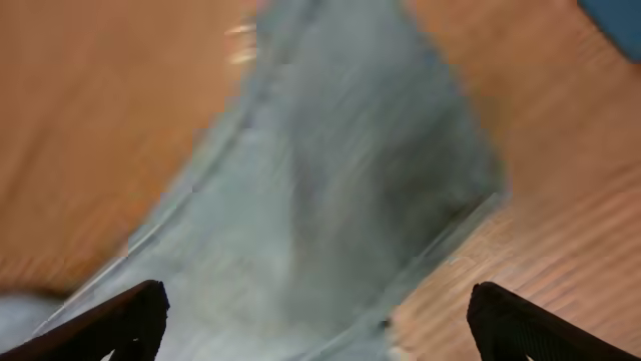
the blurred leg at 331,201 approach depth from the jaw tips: 0.125 m.
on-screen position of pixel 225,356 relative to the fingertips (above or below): Below.
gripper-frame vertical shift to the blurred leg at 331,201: Down by 0.035 m.
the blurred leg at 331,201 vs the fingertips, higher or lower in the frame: Higher.
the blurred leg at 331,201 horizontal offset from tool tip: Right by 0.008 m.
